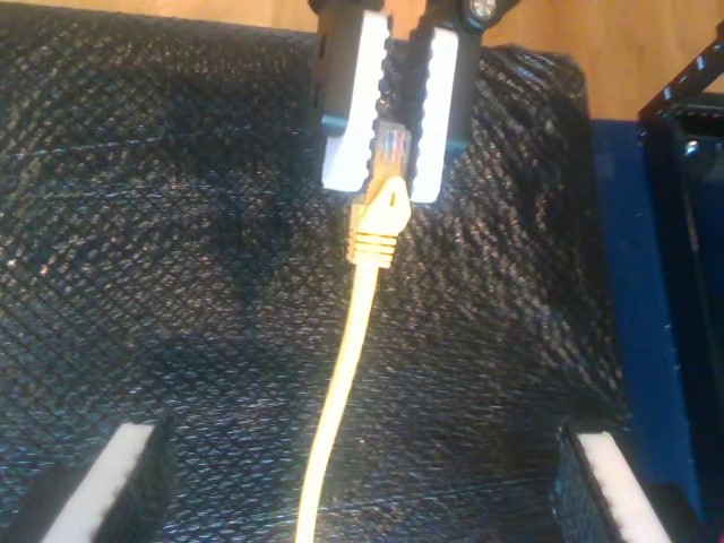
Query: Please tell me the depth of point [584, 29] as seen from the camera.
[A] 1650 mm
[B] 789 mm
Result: [A] 1650 mm
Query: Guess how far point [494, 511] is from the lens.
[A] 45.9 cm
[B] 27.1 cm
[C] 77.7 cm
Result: [A] 45.9 cm
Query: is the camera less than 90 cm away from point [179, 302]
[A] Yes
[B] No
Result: [A] Yes
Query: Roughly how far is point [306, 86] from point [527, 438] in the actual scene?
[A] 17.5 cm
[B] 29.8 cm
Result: [B] 29.8 cm
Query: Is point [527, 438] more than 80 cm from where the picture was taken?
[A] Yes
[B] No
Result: [B] No
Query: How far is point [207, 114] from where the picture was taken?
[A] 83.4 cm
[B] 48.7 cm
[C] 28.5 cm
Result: [B] 48.7 cm
